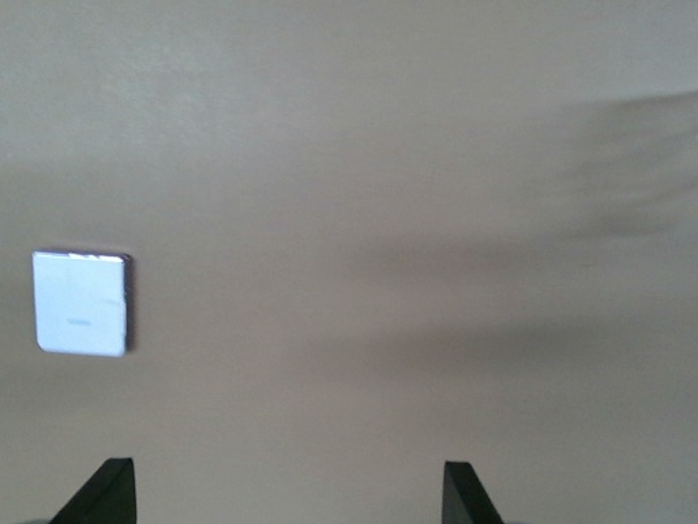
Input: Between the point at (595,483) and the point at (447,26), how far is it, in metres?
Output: Approx. 0.410 m.
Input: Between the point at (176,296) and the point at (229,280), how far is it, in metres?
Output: Approx. 0.049 m.
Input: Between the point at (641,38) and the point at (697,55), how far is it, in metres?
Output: Approx. 0.043 m.
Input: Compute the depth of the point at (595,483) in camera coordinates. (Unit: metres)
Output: Approx. 0.474 m.
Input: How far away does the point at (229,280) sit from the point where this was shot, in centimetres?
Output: Approx. 44.1 cm.
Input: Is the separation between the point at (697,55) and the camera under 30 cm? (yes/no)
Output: No.
